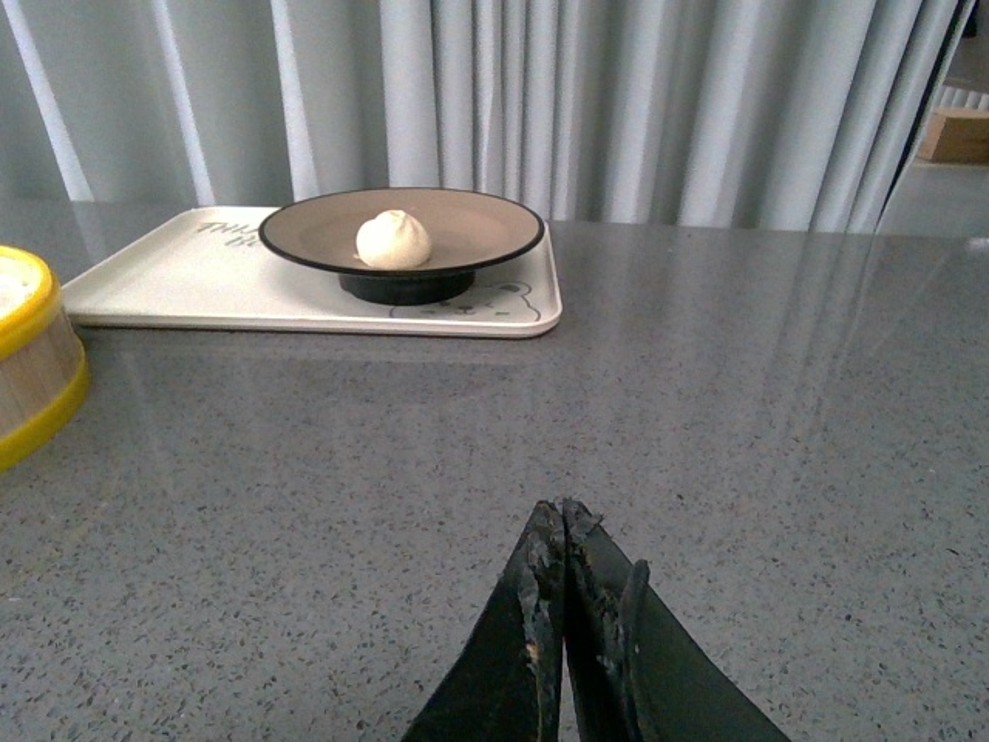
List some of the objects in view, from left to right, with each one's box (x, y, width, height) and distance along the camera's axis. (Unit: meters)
1. white curtain: [0, 0, 963, 232]; 0.650 m
2. yellow cylindrical container: [0, 246, 90, 225]; 0.325 m
3. white tray: [63, 207, 499, 130]; 0.553 m
4. brown round plate: [258, 187, 287, 118]; 0.556 m

